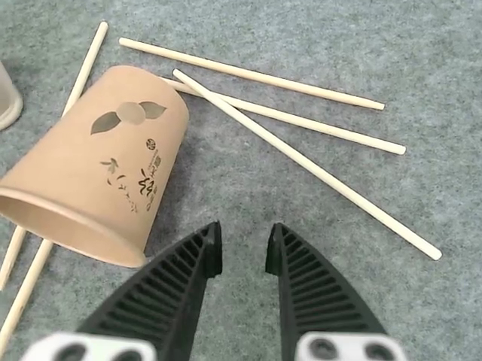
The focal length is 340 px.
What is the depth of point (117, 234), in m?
0.140
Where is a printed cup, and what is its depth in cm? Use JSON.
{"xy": [106, 172], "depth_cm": 14.5}
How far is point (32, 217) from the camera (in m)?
0.168
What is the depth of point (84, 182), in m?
0.138
